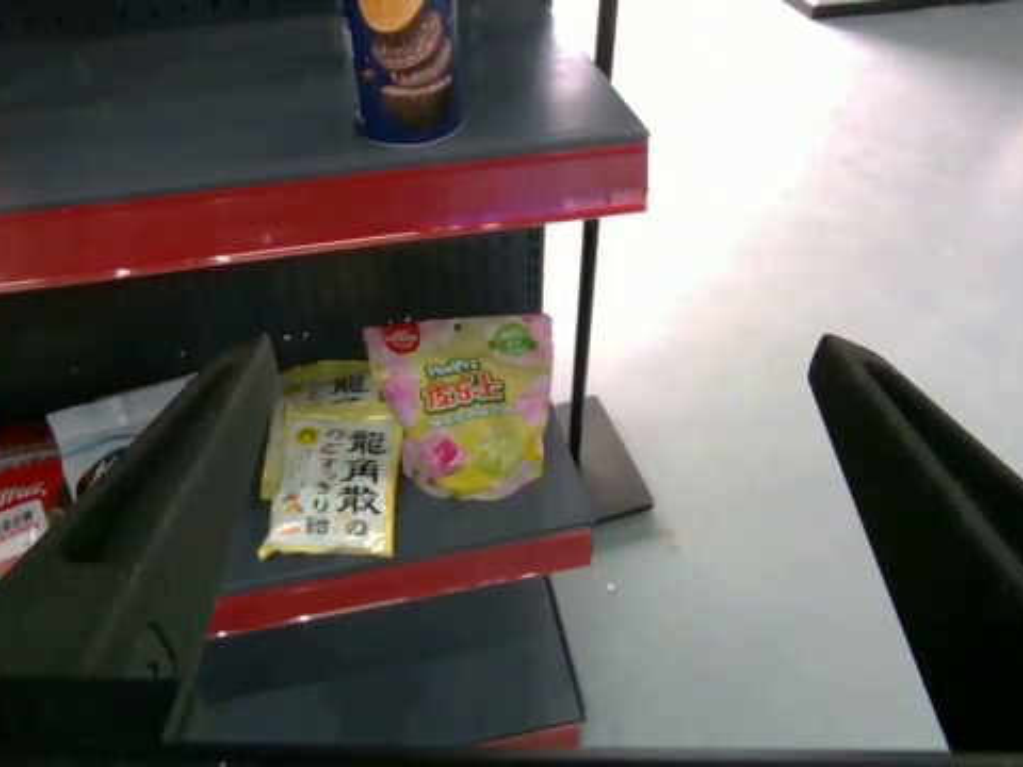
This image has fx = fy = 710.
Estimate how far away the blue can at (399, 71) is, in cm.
39.0
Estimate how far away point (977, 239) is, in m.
2.041
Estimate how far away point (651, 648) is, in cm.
118.7
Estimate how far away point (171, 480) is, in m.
0.091
